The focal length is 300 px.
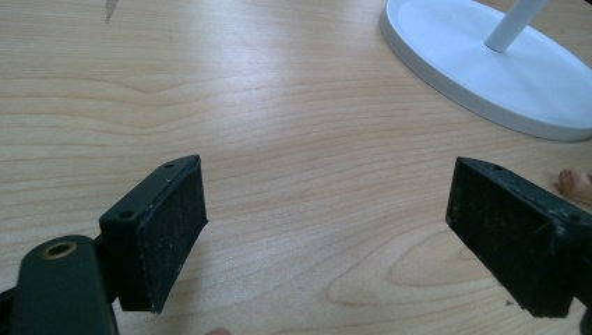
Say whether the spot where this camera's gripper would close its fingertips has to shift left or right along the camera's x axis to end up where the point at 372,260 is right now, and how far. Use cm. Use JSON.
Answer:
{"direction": "right", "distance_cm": 2.1}

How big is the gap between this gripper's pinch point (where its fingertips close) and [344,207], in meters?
0.03

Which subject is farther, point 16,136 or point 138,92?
point 138,92

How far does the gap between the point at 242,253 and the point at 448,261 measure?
8.9 cm

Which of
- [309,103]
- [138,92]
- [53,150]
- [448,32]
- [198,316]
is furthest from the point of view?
[448,32]

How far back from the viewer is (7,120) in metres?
0.12

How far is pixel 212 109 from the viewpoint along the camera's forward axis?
0.15m

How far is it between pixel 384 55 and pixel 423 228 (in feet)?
0.49

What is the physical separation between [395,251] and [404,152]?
0.06 meters

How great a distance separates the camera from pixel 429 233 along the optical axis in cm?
13.8

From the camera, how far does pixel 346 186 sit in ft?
0.47

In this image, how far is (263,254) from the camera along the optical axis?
11.5cm

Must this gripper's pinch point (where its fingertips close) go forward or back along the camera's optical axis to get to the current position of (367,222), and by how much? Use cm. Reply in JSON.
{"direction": "forward", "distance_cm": 2.1}

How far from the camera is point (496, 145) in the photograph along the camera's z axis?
194mm

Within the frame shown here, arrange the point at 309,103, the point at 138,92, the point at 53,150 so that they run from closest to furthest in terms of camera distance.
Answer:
the point at 53,150 < the point at 138,92 < the point at 309,103

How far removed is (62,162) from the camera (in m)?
0.12

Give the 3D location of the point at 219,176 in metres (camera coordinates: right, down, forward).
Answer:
(-0.033, 0.004, 0.132)

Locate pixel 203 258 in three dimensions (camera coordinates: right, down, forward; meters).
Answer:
(-0.033, 0.033, 0.108)

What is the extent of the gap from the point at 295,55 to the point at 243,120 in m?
0.08

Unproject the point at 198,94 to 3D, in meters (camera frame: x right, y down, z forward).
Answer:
(-0.051, -0.039, 0.160)

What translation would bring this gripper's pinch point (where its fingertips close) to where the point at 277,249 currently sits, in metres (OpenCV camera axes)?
(-0.017, 0.024, 0.004)

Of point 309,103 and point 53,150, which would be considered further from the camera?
point 309,103

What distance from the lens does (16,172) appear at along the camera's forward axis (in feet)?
0.37

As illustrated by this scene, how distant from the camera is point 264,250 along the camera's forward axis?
0.380 feet

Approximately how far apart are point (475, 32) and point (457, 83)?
11.4 cm

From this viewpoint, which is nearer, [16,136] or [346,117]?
[16,136]
